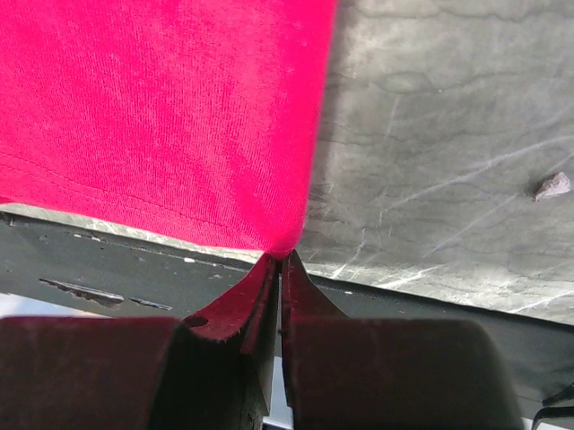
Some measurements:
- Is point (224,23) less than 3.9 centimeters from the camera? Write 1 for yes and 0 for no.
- 0
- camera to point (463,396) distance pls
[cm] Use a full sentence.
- Relative to the camera, point (463,396) sits at a depth of 2.9 centimeters.
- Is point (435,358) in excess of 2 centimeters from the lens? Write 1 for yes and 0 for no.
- 1
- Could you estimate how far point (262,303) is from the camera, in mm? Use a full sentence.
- The estimated depth of point (262,303) from the camera is 89 millimeters.
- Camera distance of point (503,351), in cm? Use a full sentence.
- Point (503,351) lies at roughly 17.2 centimeters from the camera.
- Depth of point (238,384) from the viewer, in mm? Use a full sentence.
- Looking through the camera, point (238,384) is about 56 millimeters away.
